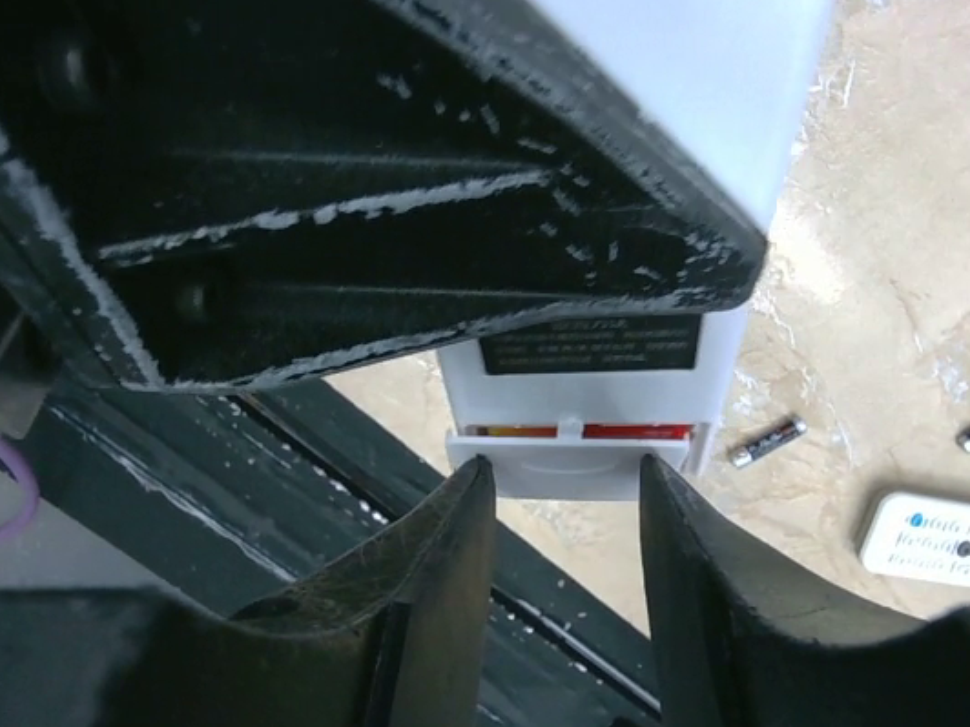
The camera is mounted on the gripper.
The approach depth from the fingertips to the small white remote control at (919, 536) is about 0.103 m.
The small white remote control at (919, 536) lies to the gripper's right.
